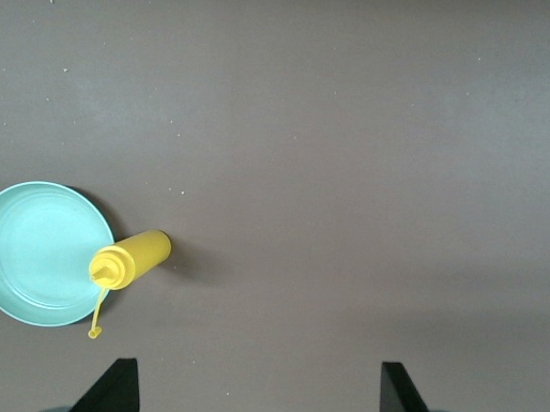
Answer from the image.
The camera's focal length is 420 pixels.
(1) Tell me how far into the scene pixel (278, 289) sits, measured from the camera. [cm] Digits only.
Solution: 57.0
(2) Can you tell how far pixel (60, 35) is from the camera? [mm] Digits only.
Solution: 560
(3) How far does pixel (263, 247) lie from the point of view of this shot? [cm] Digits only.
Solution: 56.6
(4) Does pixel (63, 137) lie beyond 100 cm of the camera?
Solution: No
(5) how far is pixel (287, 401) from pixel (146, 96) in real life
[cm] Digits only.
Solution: 46.7
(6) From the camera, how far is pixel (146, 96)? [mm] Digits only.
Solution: 560
